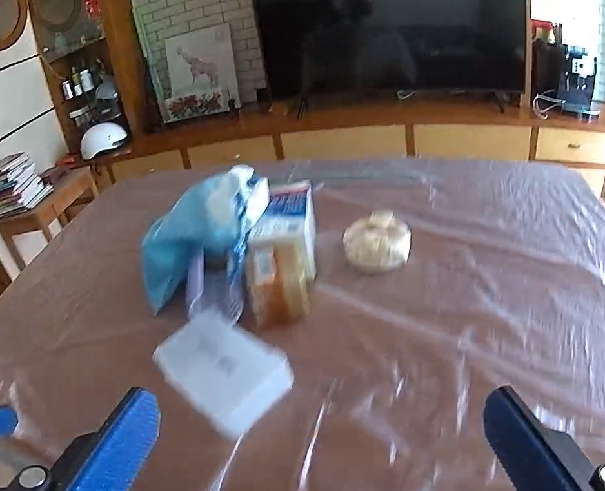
(1) What's the camera depth reading for the surface at (485, 163)?
Solution: It's roughly 44.9 cm from the lens.
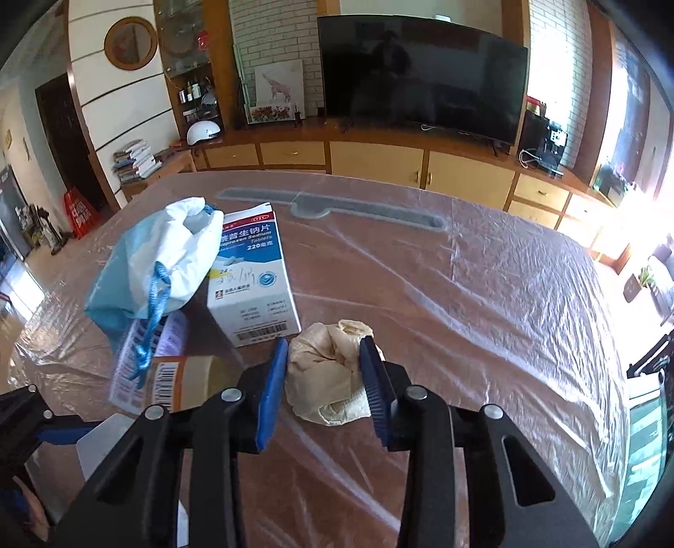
(2) What's the camera depth reading for the surface at (291, 353)?
Solution: It's roughly 12.2 cm from the lens.
